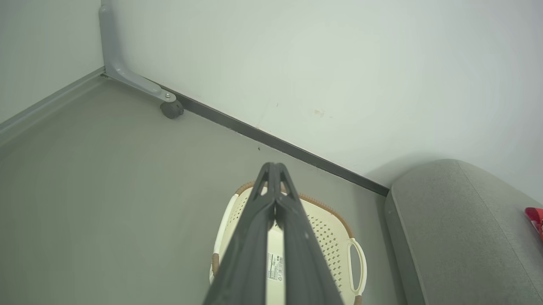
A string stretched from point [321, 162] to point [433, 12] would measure 51.3 centimetres.
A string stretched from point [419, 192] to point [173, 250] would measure 69.8 centimetres.
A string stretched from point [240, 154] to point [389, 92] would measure 47.8 centimetres.
